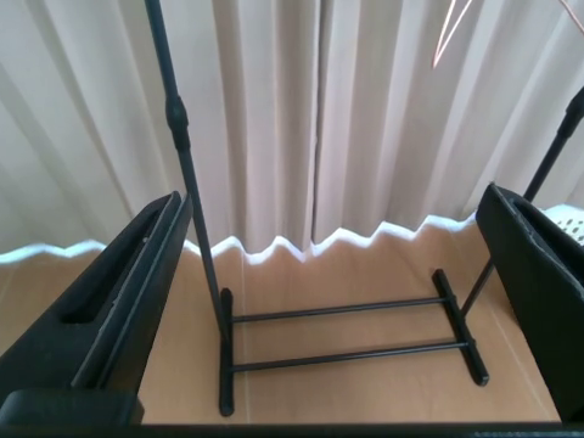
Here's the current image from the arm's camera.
the point at <512, 155> further from lens than the point at <360, 68> -> yes
Who's closer to the camera, the point at <263, 123> or the point at <484, 144>? -> point at <263, 123>
In this picture, how far from the camera is the point at <271, 163> in m? A rough figure will do. Digits only. -> 1.3
Say which is more distant from the camera: the point at <383, 167> or the point at <417, 414>. -> point at <383, 167>
If I drew a straight line from the point at <271, 163> to the point at <484, 144>, how long would it be in m? A rough figure will do. Digits only. -> 0.7
